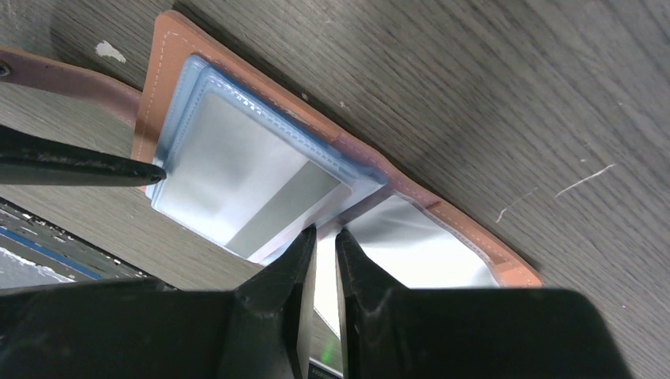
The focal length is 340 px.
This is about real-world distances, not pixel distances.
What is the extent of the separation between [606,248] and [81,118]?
206 mm

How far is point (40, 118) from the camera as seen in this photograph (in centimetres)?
14.9

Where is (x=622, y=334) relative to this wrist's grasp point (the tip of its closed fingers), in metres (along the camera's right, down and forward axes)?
(0.133, 0.045, 0.001)

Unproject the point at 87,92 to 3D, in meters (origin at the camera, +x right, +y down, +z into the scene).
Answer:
(-0.086, -0.036, 0.120)

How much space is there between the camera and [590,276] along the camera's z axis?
0.128 metres

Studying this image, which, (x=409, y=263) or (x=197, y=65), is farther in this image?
(x=409, y=263)

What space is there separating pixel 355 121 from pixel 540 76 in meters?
0.049

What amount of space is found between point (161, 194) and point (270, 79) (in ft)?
0.274

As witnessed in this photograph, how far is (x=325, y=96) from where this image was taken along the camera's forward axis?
0.332 feet

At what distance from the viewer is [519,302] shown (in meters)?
0.033

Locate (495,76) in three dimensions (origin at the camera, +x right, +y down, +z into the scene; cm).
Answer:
(4.1, -2.9, 8.3)

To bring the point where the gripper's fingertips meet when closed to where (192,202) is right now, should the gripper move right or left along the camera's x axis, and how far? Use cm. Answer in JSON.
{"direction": "left", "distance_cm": 5.7}

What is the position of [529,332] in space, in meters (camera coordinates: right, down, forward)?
(0.018, 0.013, 0.031)

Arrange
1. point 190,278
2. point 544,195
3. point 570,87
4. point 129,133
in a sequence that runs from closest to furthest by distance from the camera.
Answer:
point 570,87 < point 544,195 < point 129,133 < point 190,278

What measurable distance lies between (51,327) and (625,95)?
112 mm

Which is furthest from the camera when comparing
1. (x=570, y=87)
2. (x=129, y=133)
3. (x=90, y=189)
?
(x=90, y=189)

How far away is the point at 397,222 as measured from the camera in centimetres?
13.0

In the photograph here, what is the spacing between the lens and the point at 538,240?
4.78 inches

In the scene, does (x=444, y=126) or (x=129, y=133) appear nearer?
(x=444, y=126)

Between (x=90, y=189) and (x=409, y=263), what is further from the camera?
(x=90, y=189)

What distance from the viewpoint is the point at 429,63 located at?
8.6 centimetres

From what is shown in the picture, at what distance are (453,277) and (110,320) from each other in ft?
0.446

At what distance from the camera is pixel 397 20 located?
0.080 meters

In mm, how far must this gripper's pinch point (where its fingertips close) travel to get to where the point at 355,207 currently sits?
30

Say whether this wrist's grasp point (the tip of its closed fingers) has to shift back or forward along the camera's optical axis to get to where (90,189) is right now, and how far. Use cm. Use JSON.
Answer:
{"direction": "forward", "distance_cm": 3.7}

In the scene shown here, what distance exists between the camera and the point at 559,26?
72 millimetres

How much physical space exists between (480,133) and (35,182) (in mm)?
142
